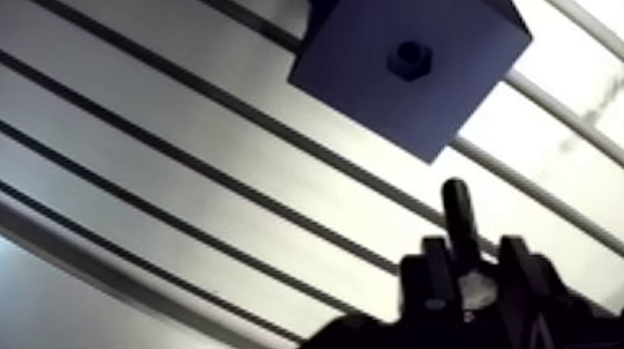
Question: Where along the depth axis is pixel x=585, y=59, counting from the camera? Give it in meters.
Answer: 0.307 m

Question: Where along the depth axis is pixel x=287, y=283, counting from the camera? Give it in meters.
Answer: 0.425 m

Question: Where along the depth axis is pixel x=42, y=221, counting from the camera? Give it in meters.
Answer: 0.423 m

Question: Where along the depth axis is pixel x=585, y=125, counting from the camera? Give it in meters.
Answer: 0.335 m

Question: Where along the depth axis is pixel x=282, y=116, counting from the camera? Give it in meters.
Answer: 0.351 m

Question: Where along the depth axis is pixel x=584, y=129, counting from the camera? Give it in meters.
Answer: 0.337 m

